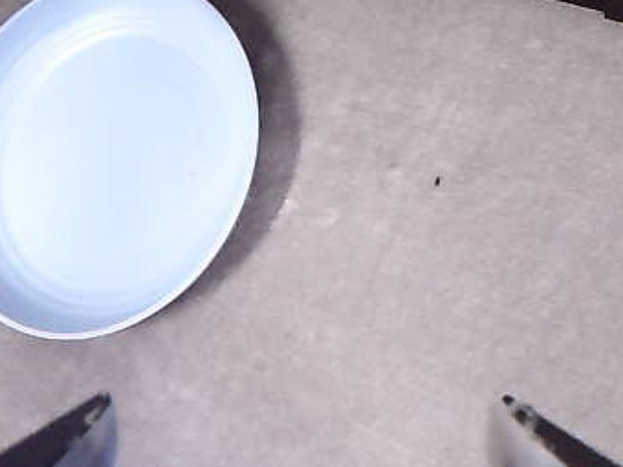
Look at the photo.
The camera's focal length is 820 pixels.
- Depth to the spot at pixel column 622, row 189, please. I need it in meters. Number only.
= 0.361
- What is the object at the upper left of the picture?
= A pale blue plate.
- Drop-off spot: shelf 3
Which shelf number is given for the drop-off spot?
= The drop-off spot is shelf 3.
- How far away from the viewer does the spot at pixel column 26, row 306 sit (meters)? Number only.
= 0.443
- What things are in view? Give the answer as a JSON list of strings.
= ["pale blue plate", "greyish surface", "small dark speck", "two gripper fingers"]
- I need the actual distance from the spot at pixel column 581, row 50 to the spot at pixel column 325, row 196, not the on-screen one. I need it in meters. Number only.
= 0.137
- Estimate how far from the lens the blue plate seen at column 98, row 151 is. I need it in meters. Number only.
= 0.464
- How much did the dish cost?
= Can't tell from the photo.
